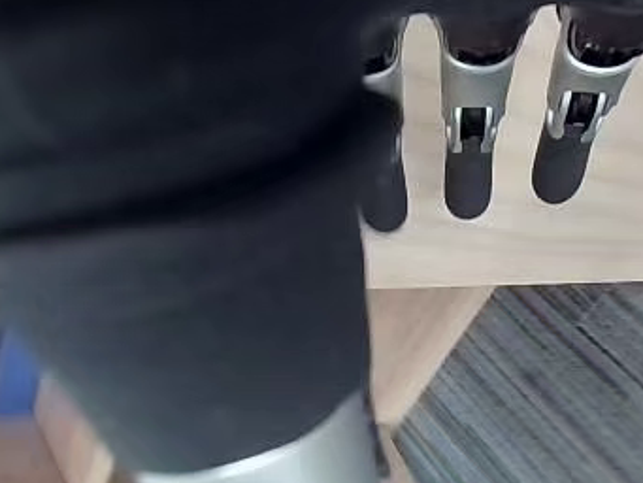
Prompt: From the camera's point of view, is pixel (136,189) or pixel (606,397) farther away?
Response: pixel (606,397)

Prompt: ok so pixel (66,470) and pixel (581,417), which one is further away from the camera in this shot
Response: pixel (581,417)

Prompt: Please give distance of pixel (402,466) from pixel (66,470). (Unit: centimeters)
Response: 47 cm

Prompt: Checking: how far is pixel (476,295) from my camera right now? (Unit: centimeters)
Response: 72 cm

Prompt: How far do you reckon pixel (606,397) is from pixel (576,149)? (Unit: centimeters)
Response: 56 cm

